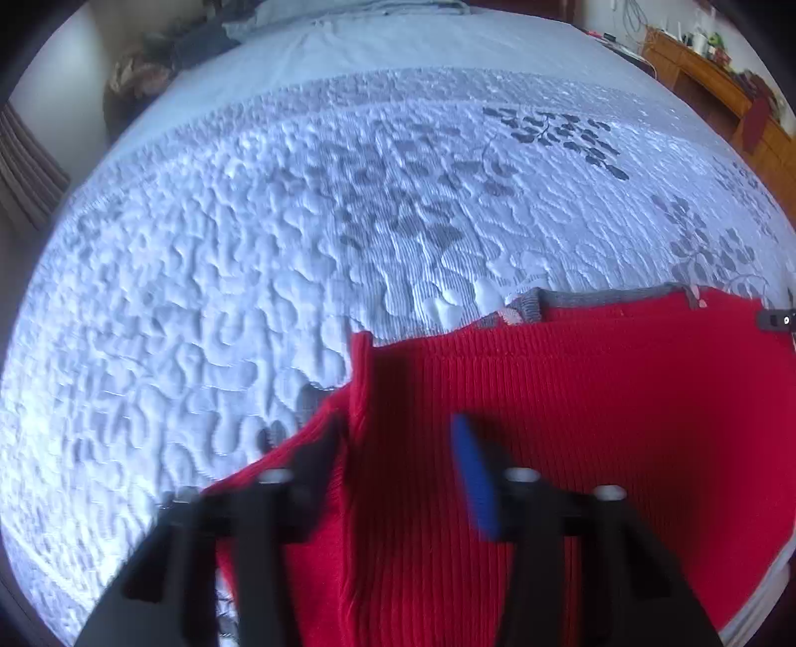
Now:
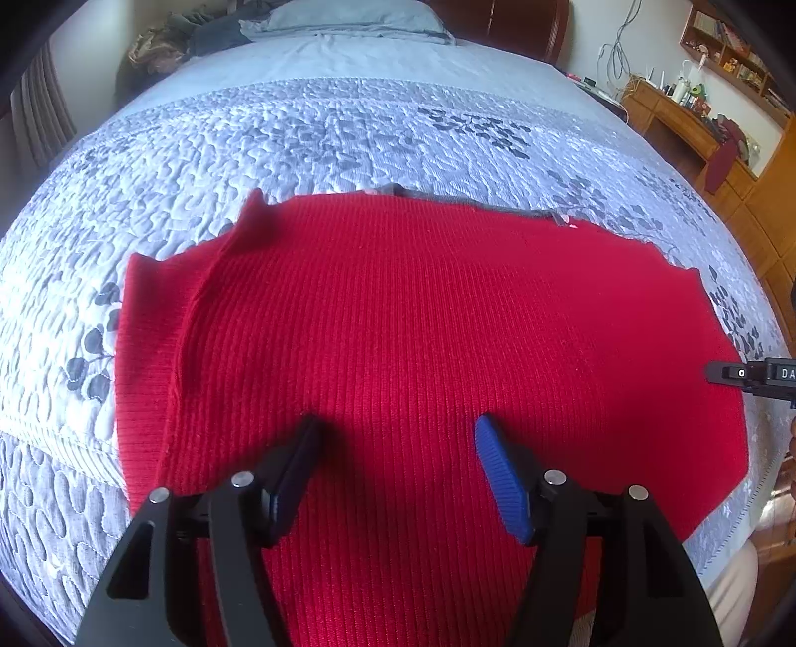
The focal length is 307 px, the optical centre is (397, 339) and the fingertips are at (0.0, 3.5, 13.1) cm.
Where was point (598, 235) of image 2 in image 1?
[728, 308]
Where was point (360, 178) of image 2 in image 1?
[474, 267]
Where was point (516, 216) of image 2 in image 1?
[655, 303]
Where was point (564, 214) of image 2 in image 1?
[691, 281]
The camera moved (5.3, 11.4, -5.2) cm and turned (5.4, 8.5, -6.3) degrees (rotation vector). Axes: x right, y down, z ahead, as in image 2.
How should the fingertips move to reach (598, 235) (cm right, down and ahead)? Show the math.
Same point in image 1: (728, 308)
Lens distortion: too large to triangulate
Estimated depth ≈ 22.7 cm
Right of the camera ≈ 18.5 cm
Down from the camera ≈ -9.5 cm
From the fingertips = (right, down, depth) − fingertips = (18.5, -9.5, 22.7) − (0.0, 3.5, 13.1) = (18.5, -13.0, 9.6) cm
Is that point where the fingertips would close? no
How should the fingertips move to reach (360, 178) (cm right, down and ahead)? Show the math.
Same point in image 1: (474, 267)
Lens distortion: too large to triangulate
Estimated depth ≈ 23.6 cm
Right of the camera ≈ -3.1 cm
Down from the camera ≈ -13.8 cm
From the fingertips = (right, down, depth) − fingertips = (-3.1, -13.8, 23.6) − (0.0, 3.5, 13.1) = (-3.1, -17.3, 10.5) cm
Is that point where the fingertips would close? no
